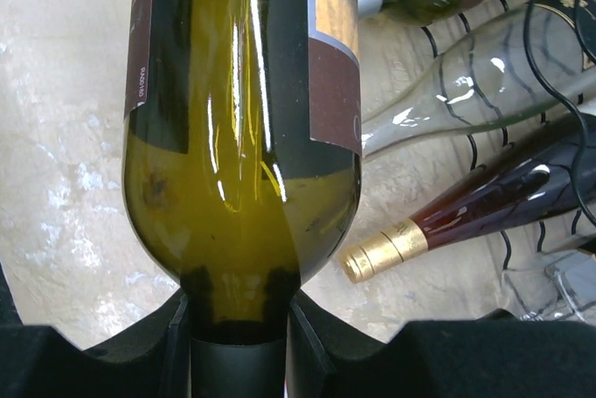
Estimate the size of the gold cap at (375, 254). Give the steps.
True size ~ 6.6 cm
Edges: (344, 270), (422, 232)
Size in pixels = sqrt((422 - 344)**2 + (270 - 232)**2) = 87 px
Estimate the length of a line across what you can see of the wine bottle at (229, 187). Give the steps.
True size ~ 6.6 cm
Edges: (123, 187), (359, 187)
Size in pixels = 359 - 123 = 236 px
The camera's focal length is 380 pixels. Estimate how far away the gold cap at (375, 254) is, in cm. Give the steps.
Distance = focal length * true size / size in pixels = 380 * 6.6 / 87 = 28.8 cm
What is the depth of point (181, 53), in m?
0.094
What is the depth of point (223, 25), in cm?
9.1
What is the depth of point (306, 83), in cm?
9.3
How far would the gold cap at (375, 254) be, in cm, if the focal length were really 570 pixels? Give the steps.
Distance = focal length * true size / size in pixels = 570 * 6.6 / 87 = 43.2 cm
